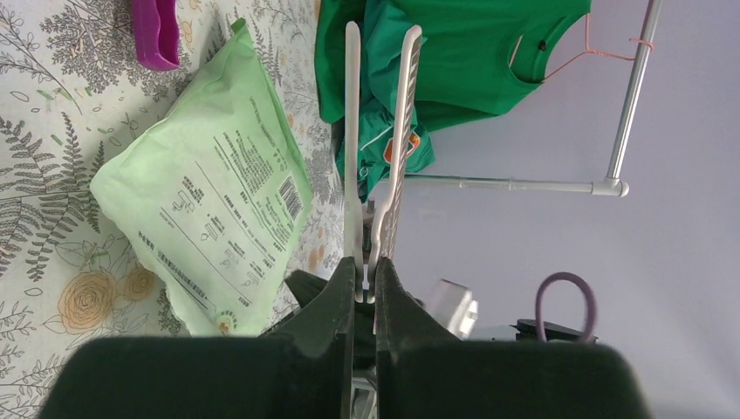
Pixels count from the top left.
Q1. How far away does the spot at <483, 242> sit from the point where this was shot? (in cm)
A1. 87.4

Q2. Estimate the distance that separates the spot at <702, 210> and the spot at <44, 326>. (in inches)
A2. 40.2

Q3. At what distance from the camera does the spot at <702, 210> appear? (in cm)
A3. 75.4

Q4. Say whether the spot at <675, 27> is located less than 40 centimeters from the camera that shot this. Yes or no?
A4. No

